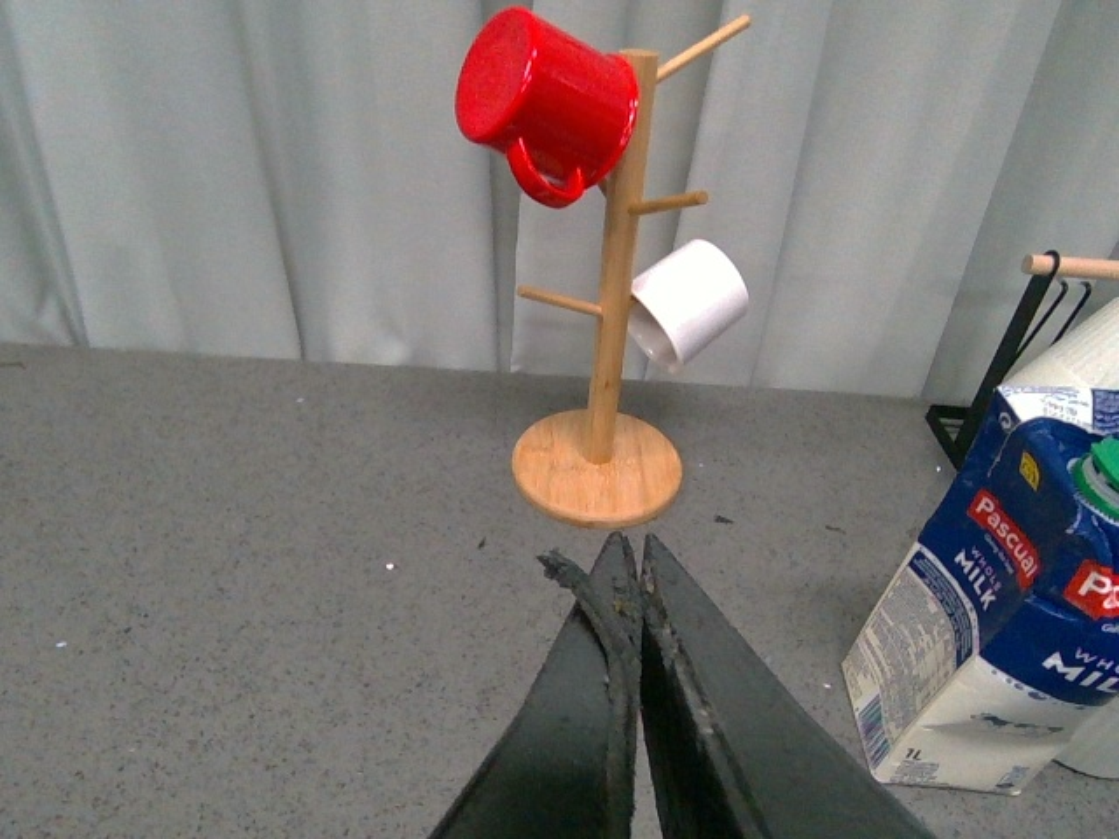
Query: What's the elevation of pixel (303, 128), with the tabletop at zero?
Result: 20.4 cm
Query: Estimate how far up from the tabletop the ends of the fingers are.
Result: 27.1 cm
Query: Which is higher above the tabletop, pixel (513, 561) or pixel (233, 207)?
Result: pixel (233, 207)
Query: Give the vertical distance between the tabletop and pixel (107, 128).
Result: 19.8 cm
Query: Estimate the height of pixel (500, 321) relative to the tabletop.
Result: 4.9 cm
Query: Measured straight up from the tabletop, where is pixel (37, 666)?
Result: 0.0 cm
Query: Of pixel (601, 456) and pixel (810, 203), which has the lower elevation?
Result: pixel (601, 456)
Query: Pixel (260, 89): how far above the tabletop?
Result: 23.1 cm
